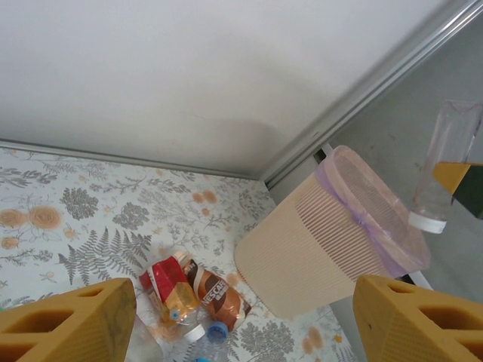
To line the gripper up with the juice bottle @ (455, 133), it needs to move 0.238 m right.
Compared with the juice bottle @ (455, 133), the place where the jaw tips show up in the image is lower.
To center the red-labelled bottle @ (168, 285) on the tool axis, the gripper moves 0.109 m left and 0.258 m down.
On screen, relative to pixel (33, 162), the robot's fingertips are lower.
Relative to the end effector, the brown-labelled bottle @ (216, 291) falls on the left.
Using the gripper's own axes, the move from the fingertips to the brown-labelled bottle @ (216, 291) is 0.041 m left, 0.306 m down and 0.298 m forward.
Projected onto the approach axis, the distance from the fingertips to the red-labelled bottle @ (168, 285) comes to 0.262 m.
